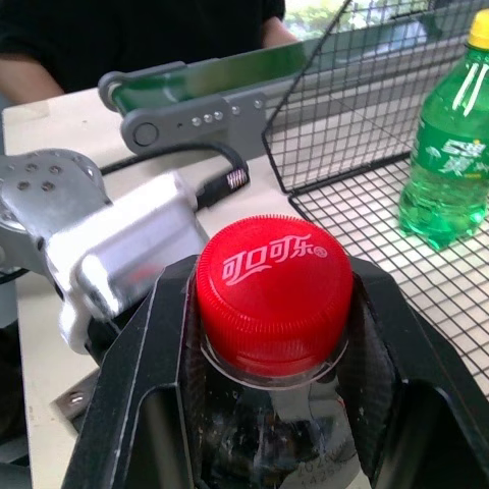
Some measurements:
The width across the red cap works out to 2.8 centimetres.
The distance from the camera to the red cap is 7.1 centimetres.
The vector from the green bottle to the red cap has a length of 23.2 centimetres.
